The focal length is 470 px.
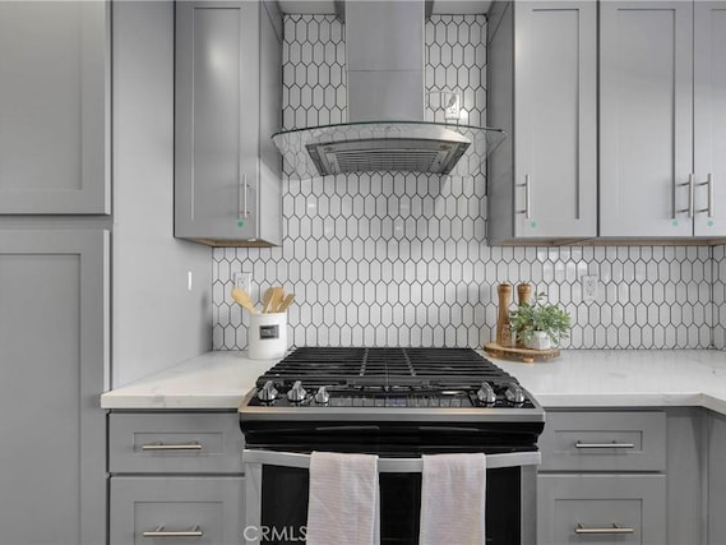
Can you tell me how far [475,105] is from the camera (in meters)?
2.18

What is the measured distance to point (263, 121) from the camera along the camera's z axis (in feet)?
6.33

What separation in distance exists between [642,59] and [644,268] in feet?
3.04

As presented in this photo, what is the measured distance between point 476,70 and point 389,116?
67 centimetres

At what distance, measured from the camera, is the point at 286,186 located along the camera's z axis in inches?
87.9

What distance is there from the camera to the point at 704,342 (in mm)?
2144

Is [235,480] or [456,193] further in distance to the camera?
[456,193]

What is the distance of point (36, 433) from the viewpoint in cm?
142

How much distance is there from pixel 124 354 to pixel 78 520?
49 cm

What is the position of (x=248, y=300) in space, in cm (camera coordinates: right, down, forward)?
(-50, 12, 204)

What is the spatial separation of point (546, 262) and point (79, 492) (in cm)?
200

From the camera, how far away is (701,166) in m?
1.75

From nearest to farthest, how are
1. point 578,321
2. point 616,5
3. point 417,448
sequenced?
point 417,448 → point 616,5 → point 578,321

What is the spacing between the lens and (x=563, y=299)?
2.17 metres

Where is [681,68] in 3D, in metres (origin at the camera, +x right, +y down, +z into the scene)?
(1.24, -0.79, 1.76)

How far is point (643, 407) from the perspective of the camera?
54.4 inches

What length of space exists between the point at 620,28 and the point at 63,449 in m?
2.42

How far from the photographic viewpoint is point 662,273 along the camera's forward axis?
215cm

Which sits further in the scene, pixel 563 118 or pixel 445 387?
pixel 563 118

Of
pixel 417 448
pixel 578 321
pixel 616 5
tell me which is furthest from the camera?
pixel 578 321

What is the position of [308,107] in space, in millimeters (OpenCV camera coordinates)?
(-259, -781, 2222)

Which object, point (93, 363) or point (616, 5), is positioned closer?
point (93, 363)

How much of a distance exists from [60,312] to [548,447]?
4.97 ft
